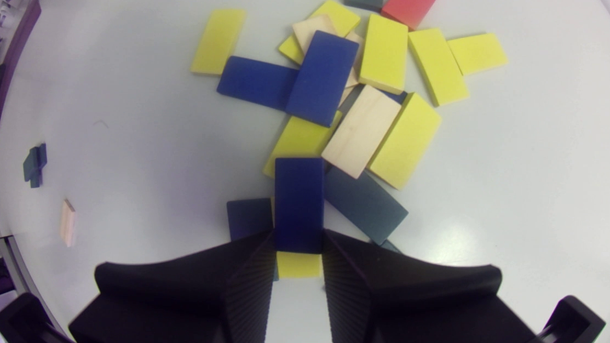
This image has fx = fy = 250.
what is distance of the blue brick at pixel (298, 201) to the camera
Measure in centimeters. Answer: 11.7 cm.
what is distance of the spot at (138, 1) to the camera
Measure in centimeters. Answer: 13.0 cm.
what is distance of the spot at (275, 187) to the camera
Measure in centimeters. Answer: 11.9 cm.
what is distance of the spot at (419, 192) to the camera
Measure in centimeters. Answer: 11.4 cm.
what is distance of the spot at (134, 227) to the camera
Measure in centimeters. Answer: 13.1 cm.
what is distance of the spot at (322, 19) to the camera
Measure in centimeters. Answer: 10.6 cm.
